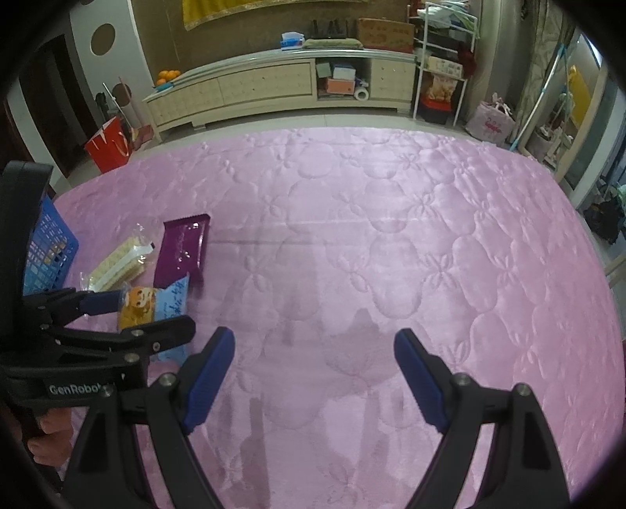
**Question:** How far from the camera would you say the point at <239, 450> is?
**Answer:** 111 millimetres

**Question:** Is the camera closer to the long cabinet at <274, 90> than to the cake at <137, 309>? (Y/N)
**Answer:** N

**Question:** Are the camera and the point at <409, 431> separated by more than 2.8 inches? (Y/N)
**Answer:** Y

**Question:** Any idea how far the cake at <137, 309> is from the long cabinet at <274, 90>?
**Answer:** 1416 millimetres

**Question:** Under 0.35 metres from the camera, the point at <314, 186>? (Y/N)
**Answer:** Y

